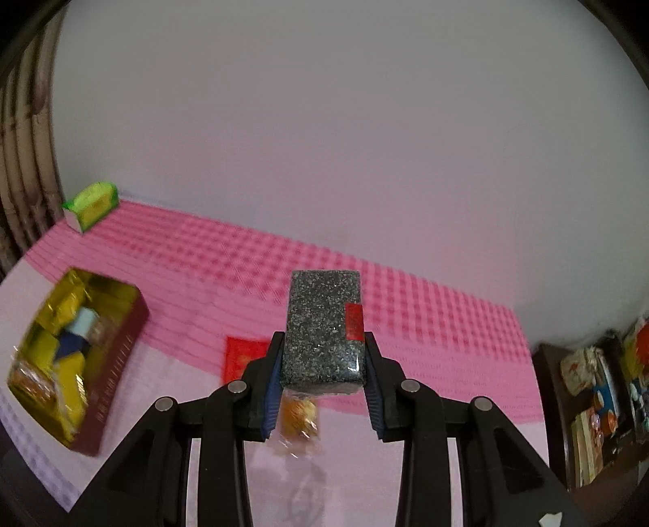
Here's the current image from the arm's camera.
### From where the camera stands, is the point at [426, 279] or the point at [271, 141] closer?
The point at [271, 141].

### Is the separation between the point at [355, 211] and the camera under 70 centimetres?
Yes.

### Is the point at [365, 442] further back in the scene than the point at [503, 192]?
No.

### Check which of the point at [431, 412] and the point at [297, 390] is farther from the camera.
The point at [297, 390].

